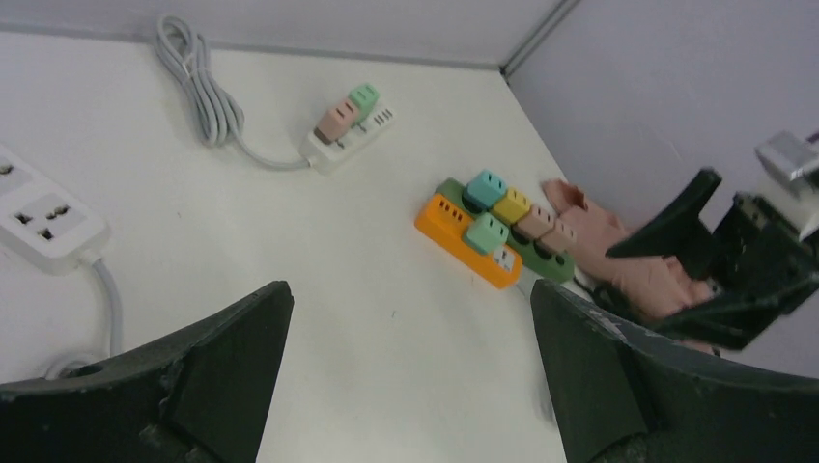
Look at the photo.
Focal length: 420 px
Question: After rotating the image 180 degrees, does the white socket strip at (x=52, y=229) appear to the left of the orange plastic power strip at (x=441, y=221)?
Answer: No.

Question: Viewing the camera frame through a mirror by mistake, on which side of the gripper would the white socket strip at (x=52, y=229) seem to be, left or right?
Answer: Right.

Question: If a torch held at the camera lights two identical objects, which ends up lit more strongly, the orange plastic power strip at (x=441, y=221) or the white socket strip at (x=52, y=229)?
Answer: The white socket strip.

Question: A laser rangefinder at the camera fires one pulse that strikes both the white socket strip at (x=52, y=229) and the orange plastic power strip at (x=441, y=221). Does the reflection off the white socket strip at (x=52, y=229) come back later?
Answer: No.

